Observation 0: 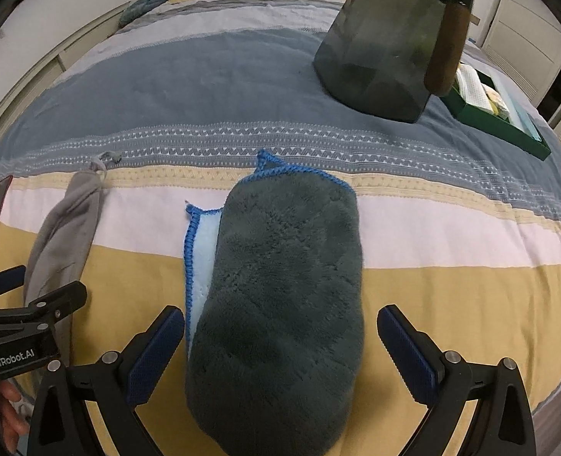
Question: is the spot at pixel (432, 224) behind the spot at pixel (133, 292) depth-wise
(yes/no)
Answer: yes

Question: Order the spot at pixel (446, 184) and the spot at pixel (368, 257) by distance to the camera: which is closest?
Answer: the spot at pixel (368, 257)

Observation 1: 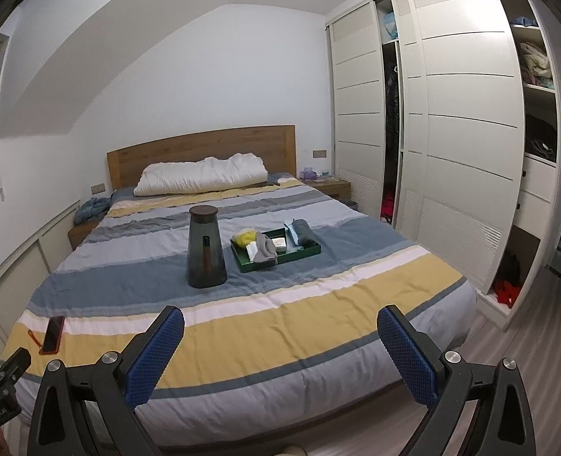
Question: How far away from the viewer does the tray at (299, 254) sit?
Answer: 0.847m

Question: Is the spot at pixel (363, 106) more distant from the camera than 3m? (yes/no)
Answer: no

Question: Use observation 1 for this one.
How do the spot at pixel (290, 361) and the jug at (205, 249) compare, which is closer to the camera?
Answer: the spot at pixel (290, 361)

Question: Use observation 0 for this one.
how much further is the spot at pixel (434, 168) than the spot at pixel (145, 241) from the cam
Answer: 0.051m

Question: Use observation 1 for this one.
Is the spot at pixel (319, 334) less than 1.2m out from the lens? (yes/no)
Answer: yes

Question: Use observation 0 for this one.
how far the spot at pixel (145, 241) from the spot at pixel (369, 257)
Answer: 0.195m

